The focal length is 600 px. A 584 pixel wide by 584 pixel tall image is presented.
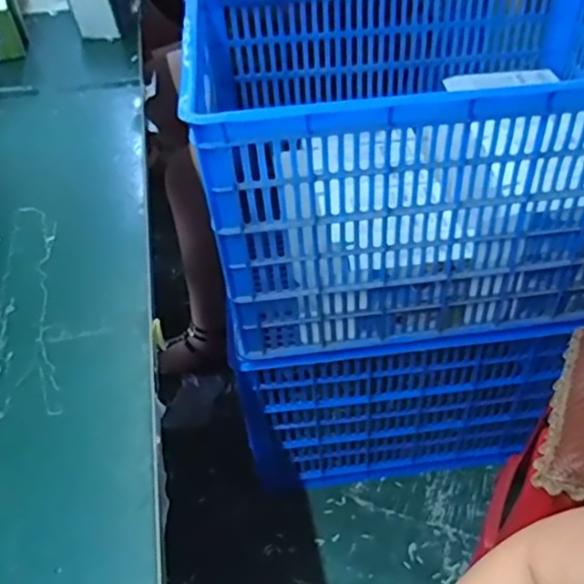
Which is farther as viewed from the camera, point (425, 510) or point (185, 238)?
point (185, 238)

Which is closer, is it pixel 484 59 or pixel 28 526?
pixel 28 526

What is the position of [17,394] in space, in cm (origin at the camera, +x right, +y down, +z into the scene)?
(-23.1, 9.0, 52.4)

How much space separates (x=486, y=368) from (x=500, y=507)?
0.836 feet

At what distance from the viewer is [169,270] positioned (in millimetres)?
1762

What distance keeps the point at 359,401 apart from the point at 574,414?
0.392 meters

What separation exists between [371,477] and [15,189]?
857mm

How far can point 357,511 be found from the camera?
46.46 inches

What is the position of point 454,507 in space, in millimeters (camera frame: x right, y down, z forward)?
(338, 451, 1171)

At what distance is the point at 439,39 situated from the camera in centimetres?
111.6

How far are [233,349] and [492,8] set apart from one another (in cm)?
74.1

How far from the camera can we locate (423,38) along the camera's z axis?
111.2cm

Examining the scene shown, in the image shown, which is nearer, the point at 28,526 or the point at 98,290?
the point at 28,526

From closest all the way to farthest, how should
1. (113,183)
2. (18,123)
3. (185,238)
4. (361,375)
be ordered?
(113,183) → (18,123) → (361,375) → (185,238)

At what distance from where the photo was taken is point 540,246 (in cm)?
86.6

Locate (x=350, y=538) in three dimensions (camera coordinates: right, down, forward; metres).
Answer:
(0.117, 0.493, 1.130)

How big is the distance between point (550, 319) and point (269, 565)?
69.5 centimetres

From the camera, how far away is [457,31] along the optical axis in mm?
1106

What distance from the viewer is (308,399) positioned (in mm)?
1049

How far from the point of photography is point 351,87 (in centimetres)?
115.6

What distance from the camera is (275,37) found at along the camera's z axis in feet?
3.556

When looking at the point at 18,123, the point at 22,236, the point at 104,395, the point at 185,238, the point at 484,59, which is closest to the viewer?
the point at 104,395

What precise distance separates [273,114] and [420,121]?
171mm
